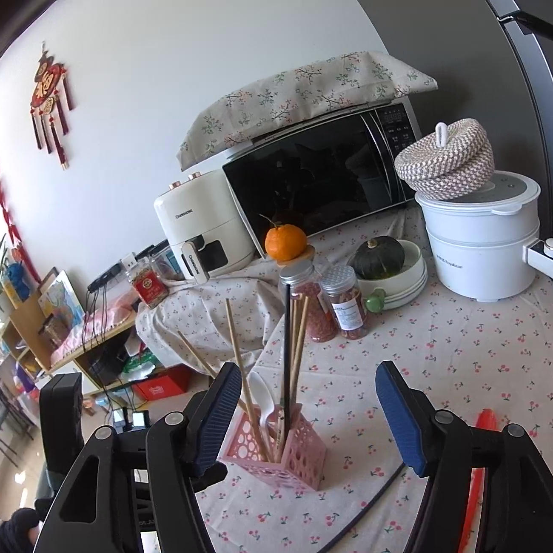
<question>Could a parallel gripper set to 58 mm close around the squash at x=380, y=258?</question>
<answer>no</answer>
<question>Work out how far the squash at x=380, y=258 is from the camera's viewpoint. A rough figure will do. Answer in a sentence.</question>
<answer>Relative to the camera, the squash at x=380, y=258 sits at a depth of 452 mm.</answer>
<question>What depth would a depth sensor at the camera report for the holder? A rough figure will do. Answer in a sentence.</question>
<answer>From the look of it, the holder is 232 mm from the camera.</answer>
